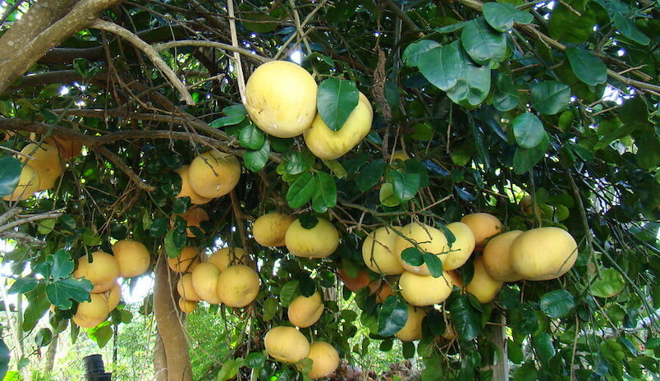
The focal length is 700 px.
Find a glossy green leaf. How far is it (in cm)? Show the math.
Pixel: (336, 101)
Edge pixels: (331, 129), (341, 80)
Span in pixels = √((341 - 331)² + (129 - 80)²) = 50 px
Actual span ≈ 9.8 cm
Distance from the camera = focal length · actual span / span in pixels = 700 · 9.8 / 50 = 137.2 cm
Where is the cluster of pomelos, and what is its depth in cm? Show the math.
Pixel: (457, 254)
Edge pixels: (365, 277), (575, 247)
Span in pixels = √((575 - 365)² + (277 - 247)²) = 212 px
Actual span ≈ 53.9 cm
Distance from the camera = focal length · actual span / span in pixels = 700 · 53.9 / 212 = 178.0 cm
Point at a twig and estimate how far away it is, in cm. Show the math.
Pixel: (148, 53)
Edge pixels: (98, 19), (194, 100)
Span in pixels = √((194 - 98)² + (100 - 19)²) = 126 px
Actual span ≈ 23.6 cm
Distance from the camera = focal length · actual span / span in pixels = 700 · 23.6 / 126 = 131.1 cm
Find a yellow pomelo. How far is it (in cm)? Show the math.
Pixel: (281, 98)
Edge pixels: (268, 62), (294, 135)
Span in pixels = √((294 - 268)² + (135 - 62)²) = 77 px
Actual span ≈ 15.2 cm
Distance from the camera = focal length · actual span / span in pixels = 700 · 15.2 / 77 = 138.2 cm
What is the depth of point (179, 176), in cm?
215.5
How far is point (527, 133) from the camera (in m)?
1.383
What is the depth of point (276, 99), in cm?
133.9
